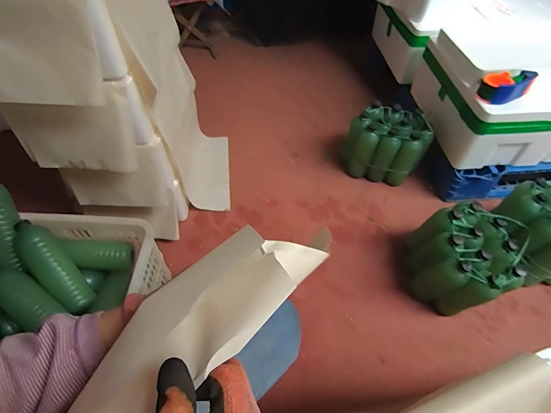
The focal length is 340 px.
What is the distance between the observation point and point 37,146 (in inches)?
29.83

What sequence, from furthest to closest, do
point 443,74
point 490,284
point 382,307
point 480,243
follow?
1. point 443,74
2. point 382,307
3. point 480,243
4. point 490,284

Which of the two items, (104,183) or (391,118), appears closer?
(104,183)

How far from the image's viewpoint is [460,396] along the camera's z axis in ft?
1.44

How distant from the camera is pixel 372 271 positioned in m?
1.02

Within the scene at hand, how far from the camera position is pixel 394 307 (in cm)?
96.3

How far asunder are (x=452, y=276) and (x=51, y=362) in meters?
0.82

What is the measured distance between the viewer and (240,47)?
1.89 m

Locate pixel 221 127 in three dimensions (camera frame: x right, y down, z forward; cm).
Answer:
(-24.1, -35.5, 149.9)

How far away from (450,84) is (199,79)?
1.07 meters

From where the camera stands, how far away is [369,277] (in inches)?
39.83

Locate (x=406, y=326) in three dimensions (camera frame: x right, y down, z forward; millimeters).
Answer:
(363, 333, 932)

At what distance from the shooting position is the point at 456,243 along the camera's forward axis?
0.83m

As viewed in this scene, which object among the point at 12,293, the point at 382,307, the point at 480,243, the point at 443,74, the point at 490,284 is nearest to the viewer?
the point at 12,293

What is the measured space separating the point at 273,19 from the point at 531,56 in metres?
1.19

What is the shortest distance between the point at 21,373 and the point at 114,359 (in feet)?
0.36

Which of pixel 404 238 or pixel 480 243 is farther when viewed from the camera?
pixel 404 238

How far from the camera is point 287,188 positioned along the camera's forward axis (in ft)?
4.13

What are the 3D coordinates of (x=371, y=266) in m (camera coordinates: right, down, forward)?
(0.296, 0.183, 1.032)

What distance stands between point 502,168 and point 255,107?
1.03 metres

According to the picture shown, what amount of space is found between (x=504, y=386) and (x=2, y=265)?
36.37 inches

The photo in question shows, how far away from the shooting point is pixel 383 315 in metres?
0.95

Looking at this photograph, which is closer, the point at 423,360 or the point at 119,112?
the point at 119,112
